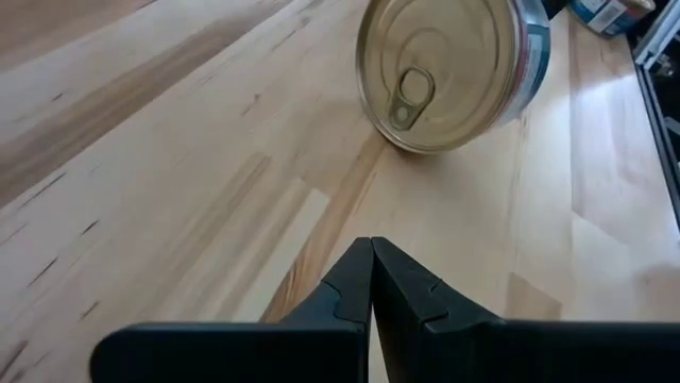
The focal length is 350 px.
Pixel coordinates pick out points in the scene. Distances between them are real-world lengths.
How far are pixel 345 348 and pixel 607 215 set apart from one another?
0.257m

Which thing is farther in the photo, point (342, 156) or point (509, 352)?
point (342, 156)

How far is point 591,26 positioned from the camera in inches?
16.08

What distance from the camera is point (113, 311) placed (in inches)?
4.06

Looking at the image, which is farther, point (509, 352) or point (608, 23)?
point (608, 23)

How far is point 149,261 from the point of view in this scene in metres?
0.114

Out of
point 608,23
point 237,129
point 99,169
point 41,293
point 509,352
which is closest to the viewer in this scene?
point 509,352

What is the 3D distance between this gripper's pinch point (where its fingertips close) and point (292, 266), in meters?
0.037

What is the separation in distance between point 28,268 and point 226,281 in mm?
57

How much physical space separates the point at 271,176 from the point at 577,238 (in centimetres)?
17.9

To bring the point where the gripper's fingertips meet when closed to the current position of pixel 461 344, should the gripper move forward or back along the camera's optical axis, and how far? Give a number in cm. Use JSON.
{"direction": "back", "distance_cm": 6.5}

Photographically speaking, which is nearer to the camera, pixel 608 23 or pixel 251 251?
pixel 251 251

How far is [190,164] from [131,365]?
11.2 centimetres

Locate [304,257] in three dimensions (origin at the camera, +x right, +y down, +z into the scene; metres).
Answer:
(-0.015, 0.025, 0.134)

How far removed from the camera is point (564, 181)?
22.6 cm

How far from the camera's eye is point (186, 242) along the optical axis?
121mm

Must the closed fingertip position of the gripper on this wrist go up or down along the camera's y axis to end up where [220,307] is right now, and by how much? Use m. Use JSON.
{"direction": "down", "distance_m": 0.019}

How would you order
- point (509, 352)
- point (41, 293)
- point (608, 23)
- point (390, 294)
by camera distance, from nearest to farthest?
point (509, 352) < point (390, 294) < point (41, 293) < point (608, 23)

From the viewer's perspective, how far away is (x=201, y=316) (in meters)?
0.111

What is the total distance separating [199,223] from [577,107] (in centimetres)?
31.2

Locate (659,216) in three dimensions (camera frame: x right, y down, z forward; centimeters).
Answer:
(22.9, 1.6, 24.6)

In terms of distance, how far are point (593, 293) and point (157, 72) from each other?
24.4 cm

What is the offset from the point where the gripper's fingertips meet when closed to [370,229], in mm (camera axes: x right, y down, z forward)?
(2, -4, 42)

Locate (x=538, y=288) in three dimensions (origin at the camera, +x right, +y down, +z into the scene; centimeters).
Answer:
(9.7, 4.7, 17.0)

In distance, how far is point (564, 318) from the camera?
0.166 metres

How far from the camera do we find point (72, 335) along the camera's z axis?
97 millimetres

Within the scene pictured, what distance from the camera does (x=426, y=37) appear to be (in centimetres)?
14.5
